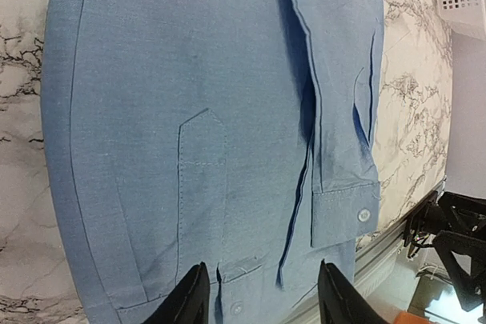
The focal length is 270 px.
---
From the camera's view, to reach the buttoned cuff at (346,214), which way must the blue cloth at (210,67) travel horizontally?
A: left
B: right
B
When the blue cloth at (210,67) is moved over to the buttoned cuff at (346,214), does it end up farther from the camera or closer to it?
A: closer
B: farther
B
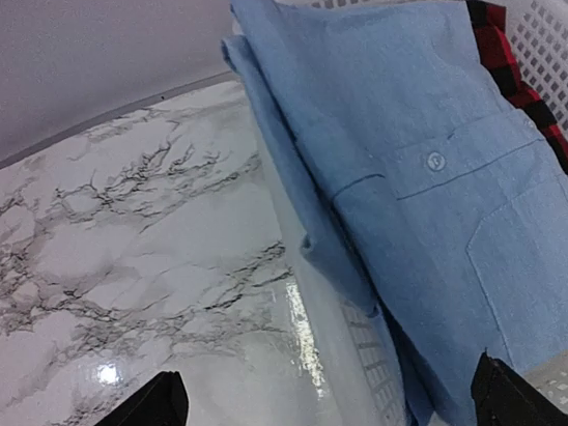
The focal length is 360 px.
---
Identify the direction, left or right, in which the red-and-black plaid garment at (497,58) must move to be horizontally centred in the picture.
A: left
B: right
A
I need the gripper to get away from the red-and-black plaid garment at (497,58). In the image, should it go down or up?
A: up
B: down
B
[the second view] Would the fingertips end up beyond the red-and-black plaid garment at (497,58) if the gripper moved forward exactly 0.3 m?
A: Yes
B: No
A
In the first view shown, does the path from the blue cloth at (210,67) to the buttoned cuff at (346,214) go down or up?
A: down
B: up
A
